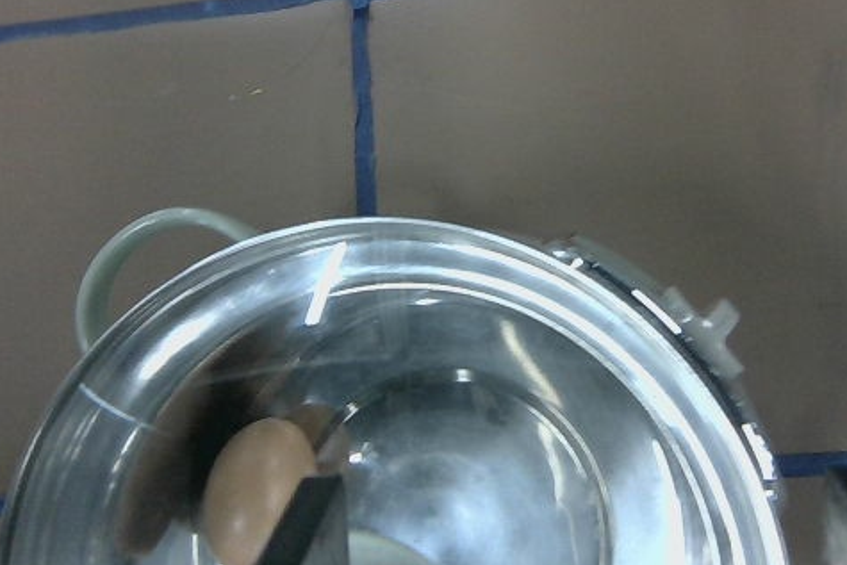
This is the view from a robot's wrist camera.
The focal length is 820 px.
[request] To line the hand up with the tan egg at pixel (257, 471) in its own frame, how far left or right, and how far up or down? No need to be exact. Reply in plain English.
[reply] Aligning the claw with the tan egg at pixel (257, 471) in the gripper frame takes 11 cm left and 6 cm down.
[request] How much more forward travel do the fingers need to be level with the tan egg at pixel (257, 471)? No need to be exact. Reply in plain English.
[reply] The approach depth from the fingertips to the tan egg at pixel (257, 471) is about 15 cm.
